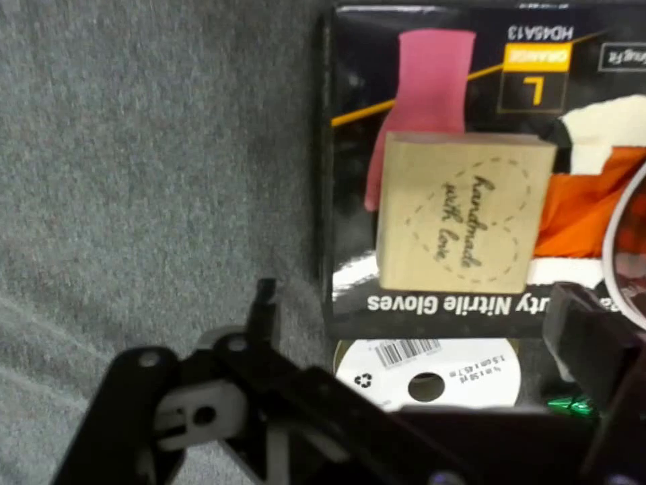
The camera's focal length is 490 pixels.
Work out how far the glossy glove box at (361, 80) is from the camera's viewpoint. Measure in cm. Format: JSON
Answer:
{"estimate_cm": 17.2}
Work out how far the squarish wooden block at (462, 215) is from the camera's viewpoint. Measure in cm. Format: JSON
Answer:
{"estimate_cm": 16.4}
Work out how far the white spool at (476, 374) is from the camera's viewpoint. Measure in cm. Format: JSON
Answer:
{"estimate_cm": 26.5}
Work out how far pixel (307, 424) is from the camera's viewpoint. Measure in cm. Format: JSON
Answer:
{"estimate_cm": 8.5}
